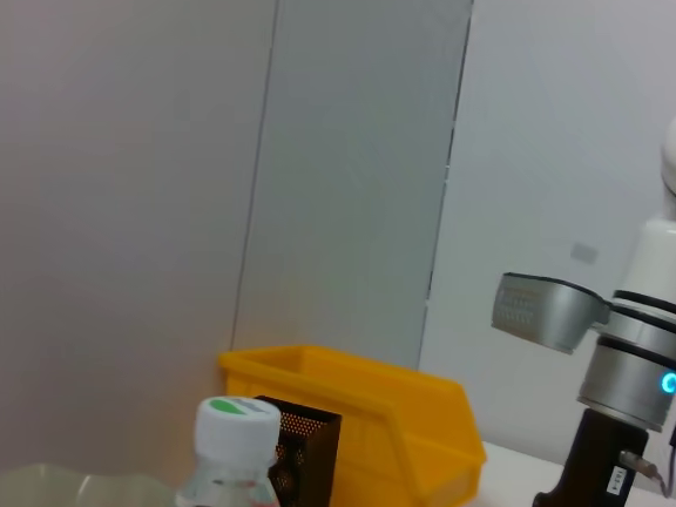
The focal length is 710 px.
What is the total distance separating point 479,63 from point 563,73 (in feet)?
0.368

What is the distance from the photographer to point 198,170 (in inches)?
23.09

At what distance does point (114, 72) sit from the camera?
502 millimetres

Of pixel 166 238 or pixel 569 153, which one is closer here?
pixel 166 238

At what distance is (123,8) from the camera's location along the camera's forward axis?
0.499m

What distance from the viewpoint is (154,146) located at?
0.543 m

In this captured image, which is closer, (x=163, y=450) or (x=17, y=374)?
(x=17, y=374)

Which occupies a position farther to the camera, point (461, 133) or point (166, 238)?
point (461, 133)

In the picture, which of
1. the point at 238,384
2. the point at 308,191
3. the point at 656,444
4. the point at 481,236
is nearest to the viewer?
the point at 238,384

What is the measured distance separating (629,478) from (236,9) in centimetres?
45.9

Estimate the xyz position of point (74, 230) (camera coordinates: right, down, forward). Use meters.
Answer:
(-0.183, -0.016, 0.500)

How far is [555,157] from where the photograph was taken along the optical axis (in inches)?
36.22

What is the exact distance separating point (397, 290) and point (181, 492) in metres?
0.676

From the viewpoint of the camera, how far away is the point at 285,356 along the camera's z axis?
0.725m

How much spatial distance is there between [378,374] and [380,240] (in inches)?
8.04

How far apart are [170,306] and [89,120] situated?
0.557ft

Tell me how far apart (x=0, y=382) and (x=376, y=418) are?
27.3cm

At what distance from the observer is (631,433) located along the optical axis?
1.588ft

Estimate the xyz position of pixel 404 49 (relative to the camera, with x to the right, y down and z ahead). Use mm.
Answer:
(76, -234, 824)

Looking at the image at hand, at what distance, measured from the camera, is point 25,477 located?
491 mm

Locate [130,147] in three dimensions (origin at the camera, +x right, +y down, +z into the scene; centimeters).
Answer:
(-15.2, -7.8, 52.5)

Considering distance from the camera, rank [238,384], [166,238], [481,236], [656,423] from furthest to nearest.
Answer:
1. [481,236]
2. [238,384]
3. [166,238]
4. [656,423]

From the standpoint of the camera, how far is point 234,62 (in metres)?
0.597
